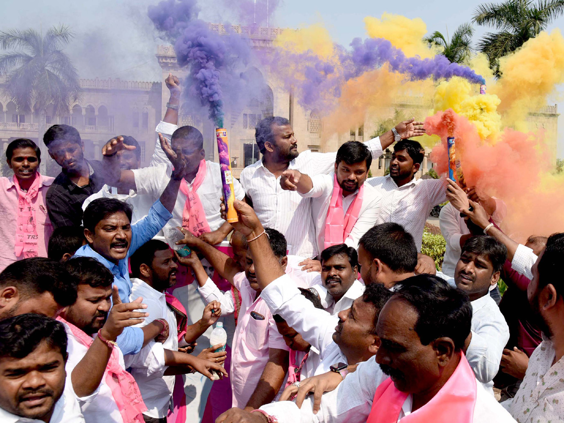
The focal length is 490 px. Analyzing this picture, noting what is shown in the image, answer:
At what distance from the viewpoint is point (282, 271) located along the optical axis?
290 cm

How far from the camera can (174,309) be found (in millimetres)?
4191

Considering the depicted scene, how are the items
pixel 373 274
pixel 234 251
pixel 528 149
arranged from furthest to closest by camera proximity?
pixel 528 149
pixel 234 251
pixel 373 274

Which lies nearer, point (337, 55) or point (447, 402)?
point (447, 402)

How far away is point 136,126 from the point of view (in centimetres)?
520

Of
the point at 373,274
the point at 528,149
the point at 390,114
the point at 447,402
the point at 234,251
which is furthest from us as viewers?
the point at 390,114

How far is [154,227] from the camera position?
4184 mm

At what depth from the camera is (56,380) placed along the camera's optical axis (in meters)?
2.15

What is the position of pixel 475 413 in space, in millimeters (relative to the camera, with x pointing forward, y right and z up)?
(1842, 727, -757)

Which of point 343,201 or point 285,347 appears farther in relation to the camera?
point 343,201

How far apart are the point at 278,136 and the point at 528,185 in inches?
107

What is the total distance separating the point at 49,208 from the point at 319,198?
252cm

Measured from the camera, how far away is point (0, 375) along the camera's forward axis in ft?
6.69

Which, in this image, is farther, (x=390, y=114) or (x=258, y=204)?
(x=390, y=114)

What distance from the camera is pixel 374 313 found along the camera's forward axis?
8.79 ft

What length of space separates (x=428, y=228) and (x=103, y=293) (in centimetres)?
1305

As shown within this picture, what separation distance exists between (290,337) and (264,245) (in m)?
0.81

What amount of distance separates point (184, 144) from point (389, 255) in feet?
7.70

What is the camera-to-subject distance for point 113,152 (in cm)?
435

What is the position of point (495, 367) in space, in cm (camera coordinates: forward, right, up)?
(276, 120, -88)

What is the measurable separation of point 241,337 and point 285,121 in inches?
89.4

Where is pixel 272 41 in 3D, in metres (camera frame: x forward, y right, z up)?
(5.59, -0.11, 1.93)

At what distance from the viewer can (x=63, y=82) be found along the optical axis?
4930mm
